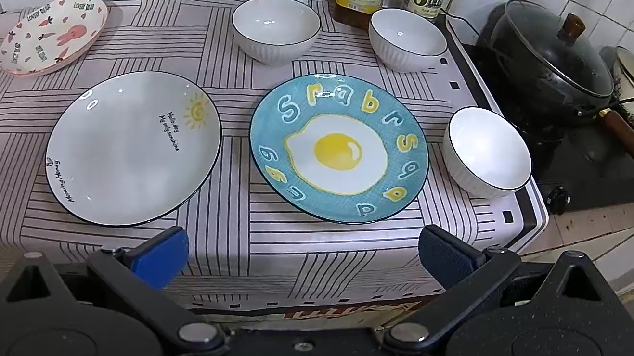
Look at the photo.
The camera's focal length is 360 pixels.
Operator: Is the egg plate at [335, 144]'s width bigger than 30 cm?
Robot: no
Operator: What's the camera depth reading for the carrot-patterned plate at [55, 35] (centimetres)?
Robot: 47.0 cm
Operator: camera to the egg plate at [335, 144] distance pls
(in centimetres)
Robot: 41.0 cm
